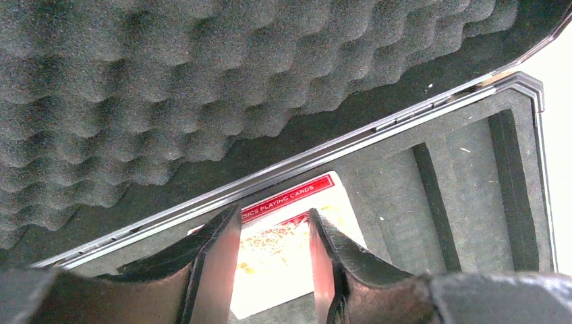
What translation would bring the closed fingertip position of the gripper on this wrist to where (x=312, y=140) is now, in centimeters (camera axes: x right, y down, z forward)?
(1.9, -3.6, 0.4)

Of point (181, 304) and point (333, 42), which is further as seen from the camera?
point (333, 42)

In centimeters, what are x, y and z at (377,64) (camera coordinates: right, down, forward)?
(4.3, -4.8, 14.3)

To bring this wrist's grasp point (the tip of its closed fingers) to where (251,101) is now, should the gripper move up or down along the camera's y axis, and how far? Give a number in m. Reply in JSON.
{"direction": "up", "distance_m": 0.052}

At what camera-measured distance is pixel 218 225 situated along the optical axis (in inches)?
4.34

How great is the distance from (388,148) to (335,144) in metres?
0.030

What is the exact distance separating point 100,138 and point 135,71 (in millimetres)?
43

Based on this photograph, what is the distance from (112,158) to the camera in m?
0.138

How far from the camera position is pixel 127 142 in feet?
0.426

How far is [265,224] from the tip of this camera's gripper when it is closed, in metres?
0.010

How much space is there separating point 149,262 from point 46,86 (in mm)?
71

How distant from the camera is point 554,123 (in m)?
0.220

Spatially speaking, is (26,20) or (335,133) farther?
(335,133)

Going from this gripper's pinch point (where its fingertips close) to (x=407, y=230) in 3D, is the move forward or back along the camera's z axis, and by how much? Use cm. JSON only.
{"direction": "forward", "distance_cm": 5.5}

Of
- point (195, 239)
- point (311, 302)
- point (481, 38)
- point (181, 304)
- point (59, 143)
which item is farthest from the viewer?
point (311, 302)

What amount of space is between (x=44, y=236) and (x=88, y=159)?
0.067m

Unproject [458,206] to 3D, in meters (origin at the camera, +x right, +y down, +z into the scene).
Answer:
(0.102, 0.026, 0.175)

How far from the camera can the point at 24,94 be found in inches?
3.61

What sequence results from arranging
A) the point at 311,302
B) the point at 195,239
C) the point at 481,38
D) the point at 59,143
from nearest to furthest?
1. the point at 195,239
2. the point at 59,143
3. the point at 481,38
4. the point at 311,302

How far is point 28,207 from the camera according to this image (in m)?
0.153

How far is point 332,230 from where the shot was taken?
0.348 feet

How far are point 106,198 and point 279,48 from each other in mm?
119

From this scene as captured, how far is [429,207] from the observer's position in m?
0.198

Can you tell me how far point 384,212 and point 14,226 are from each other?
215mm

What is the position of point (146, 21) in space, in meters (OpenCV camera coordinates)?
(-0.046, -0.046, 0.093)

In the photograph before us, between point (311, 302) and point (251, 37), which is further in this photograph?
point (311, 302)

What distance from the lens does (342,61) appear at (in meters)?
0.134
